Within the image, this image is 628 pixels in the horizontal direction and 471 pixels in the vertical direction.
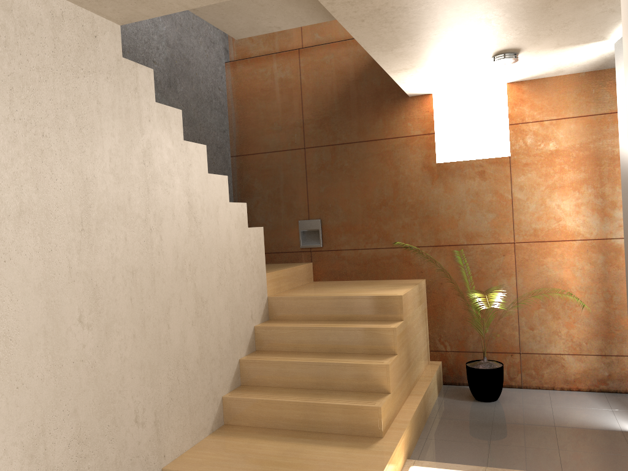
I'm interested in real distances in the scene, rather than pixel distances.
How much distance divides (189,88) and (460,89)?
2.34 meters

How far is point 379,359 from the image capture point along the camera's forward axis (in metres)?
3.51

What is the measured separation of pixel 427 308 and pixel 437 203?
92 centimetres

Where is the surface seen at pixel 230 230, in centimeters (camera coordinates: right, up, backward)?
(-57, 4, -372)

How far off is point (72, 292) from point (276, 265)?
2.76 m

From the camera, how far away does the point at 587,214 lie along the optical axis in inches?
169

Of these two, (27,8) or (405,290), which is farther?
(405,290)

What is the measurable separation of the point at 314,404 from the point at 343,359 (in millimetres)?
405

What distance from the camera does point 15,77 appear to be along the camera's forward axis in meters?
2.17

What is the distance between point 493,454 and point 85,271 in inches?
101

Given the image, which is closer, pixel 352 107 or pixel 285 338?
pixel 285 338

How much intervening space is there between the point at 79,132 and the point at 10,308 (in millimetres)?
842

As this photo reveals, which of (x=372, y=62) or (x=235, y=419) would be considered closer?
(x=235, y=419)

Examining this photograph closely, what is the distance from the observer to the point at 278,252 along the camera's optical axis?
207 inches

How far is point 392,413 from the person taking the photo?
11.1ft

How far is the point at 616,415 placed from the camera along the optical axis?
3808 mm

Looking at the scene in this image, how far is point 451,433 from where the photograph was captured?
12.0 ft

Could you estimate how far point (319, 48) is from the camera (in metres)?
5.02

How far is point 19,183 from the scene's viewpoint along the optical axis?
2.16 m

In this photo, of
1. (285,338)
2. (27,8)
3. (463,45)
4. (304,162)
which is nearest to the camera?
(27,8)

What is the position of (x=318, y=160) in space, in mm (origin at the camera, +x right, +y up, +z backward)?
(43, 695, -5069)

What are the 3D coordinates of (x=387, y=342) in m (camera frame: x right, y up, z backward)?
(0.49, -0.71, -3.62)

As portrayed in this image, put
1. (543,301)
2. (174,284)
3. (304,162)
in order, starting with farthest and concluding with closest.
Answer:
(304,162) → (543,301) → (174,284)
